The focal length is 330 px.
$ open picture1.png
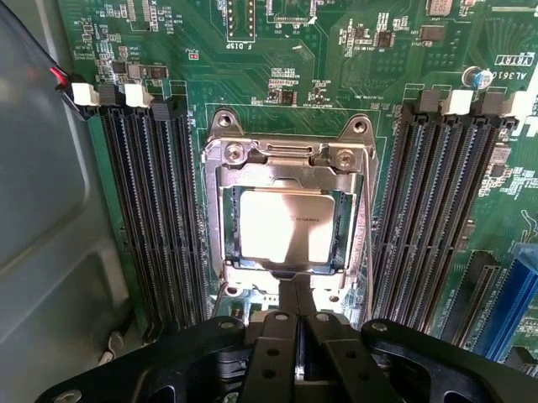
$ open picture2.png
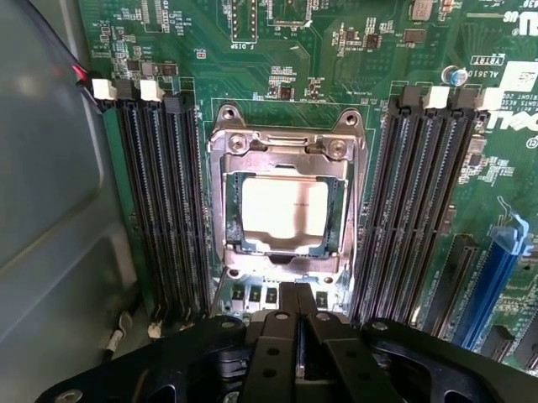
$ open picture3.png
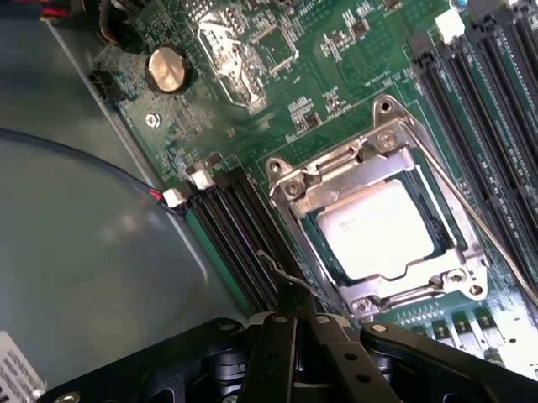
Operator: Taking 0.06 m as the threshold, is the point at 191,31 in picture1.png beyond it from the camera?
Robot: yes
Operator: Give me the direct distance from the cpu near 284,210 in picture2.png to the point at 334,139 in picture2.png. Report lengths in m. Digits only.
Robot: 0.043
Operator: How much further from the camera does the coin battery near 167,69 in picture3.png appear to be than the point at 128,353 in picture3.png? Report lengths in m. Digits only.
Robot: 0.027
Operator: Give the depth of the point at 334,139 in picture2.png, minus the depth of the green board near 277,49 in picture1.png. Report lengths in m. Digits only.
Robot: 0.025
